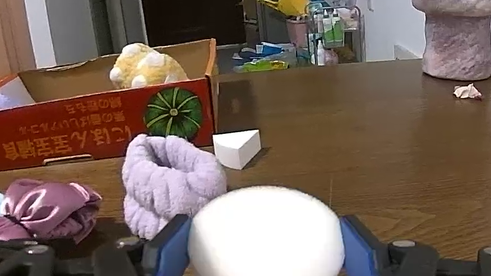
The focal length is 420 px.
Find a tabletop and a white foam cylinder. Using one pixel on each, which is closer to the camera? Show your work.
Tabletop: pixel (432, 197), depth: about 28.1 cm
White foam cylinder: pixel (265, 259), depth: about 11.9 cm
Compare the depths: 11.9 < 28.1
Closer: white foam cylinder
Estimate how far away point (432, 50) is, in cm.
54.2
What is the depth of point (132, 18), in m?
4.257
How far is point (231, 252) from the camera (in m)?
0.120
